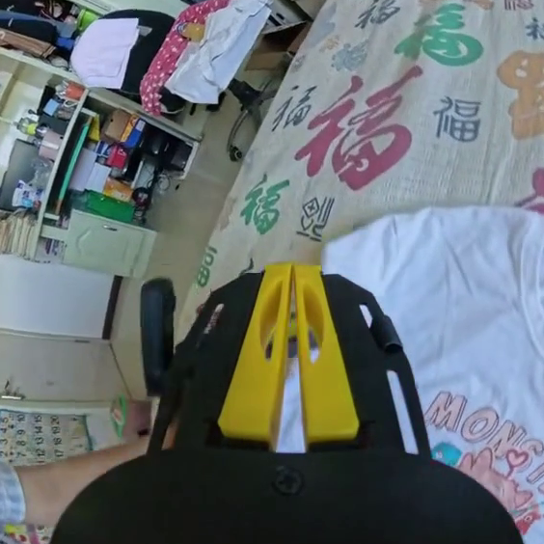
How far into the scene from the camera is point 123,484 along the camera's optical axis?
4.2 cm

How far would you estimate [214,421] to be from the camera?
0.061m

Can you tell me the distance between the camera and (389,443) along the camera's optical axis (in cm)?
5.2

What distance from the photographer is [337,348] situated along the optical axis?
0.077 m

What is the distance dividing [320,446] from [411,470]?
0.072 feet

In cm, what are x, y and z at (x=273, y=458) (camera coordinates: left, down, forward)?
(0.0, 3.8, 4.8)

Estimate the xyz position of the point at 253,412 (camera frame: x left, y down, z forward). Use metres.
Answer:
(0.005, 0.035, 0.063)

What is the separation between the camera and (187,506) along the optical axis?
40 mm

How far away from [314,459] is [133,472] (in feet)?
0.128

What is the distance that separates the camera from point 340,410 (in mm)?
61

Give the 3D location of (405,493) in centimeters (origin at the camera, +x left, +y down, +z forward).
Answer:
(-2.5, 4.4, 3.9)

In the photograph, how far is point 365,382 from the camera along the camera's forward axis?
6.7 centimetres

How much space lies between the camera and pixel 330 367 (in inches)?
2.84

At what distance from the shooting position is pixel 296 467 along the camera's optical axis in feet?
0.152
